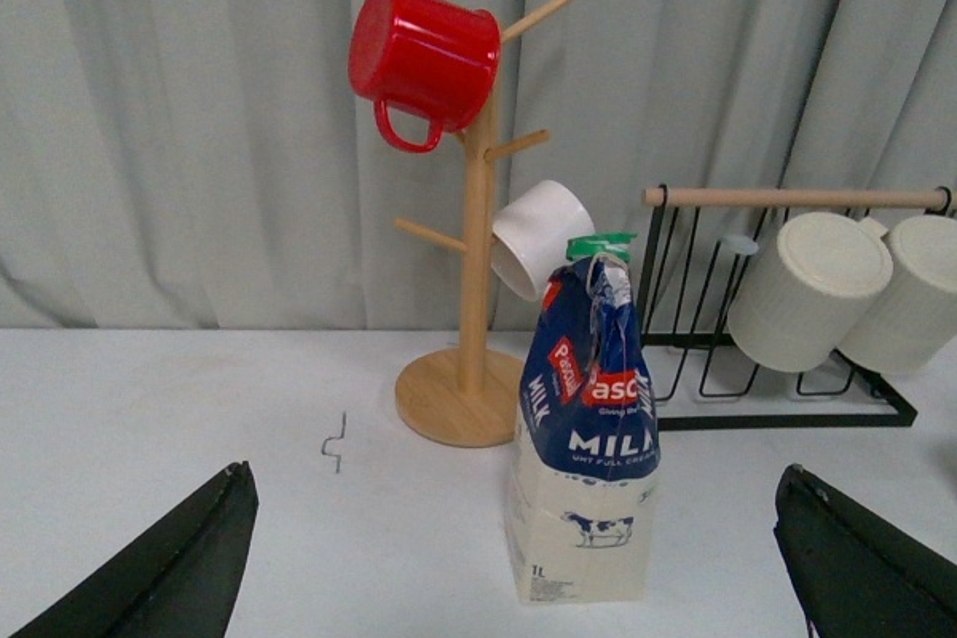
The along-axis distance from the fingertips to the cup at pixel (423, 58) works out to 31.2 cm.
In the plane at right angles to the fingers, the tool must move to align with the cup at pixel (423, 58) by 2.2 cm left and 2.6 cm up.
